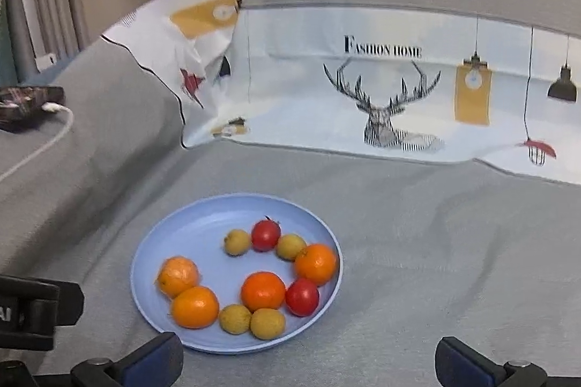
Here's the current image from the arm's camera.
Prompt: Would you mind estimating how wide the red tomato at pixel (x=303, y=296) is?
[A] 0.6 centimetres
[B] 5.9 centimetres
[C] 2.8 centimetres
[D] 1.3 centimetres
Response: C

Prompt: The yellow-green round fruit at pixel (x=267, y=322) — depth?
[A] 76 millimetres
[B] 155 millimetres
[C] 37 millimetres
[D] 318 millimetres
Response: D

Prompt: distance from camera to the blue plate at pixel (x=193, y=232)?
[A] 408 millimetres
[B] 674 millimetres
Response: A

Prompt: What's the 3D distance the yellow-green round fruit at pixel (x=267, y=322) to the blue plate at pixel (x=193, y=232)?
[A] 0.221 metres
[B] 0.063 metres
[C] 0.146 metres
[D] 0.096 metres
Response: C

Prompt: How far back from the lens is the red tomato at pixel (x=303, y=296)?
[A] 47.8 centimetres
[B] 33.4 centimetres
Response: B

